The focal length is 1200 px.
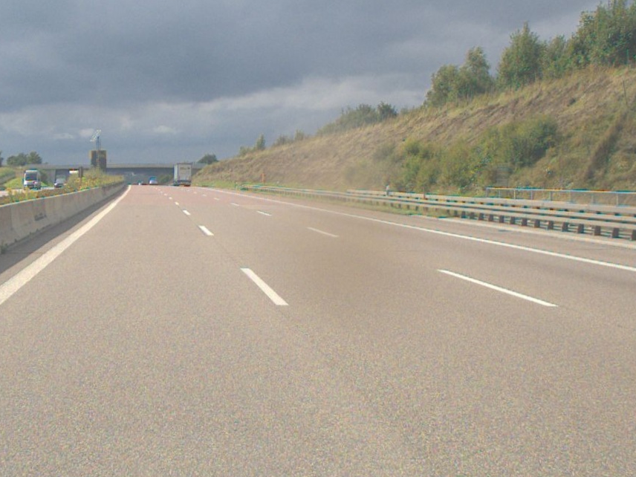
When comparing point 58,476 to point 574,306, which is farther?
point 574,306

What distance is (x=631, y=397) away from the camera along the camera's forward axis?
901 centimetres

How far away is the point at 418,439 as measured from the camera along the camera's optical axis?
7.28m

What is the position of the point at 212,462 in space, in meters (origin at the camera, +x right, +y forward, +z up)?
(-0.58, 6.57, -1.16)

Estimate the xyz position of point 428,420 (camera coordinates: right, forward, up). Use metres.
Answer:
(0.70, 7.93, -1.12)

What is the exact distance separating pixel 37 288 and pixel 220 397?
8.28m

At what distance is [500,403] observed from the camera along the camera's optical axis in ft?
28.4

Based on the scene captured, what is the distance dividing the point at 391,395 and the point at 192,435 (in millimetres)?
2049

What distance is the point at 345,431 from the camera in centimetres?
751

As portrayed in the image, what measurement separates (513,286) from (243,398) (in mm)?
10547

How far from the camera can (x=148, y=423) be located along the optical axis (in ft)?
24.8

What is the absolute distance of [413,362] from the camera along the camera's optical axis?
1048cm

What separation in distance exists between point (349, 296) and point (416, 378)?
6550 mm

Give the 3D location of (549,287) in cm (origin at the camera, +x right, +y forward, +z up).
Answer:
(340, 1830, -68)

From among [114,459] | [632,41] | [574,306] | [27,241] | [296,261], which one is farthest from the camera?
[632,41]

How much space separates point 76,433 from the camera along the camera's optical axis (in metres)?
7.21

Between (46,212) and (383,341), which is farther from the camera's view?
(46,212)

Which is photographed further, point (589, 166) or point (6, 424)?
point (589, 166)

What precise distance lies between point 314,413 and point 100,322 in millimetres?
5132

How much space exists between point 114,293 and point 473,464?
979 centimetres

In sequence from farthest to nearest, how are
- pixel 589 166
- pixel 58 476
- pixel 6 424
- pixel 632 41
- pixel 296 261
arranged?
pixel 632 41 → pixel 589 166 → pixel 296 261 → pixel 6 424 → pixel 58 476

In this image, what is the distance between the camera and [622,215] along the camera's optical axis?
32.7m

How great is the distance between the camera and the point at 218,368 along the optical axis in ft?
32.3
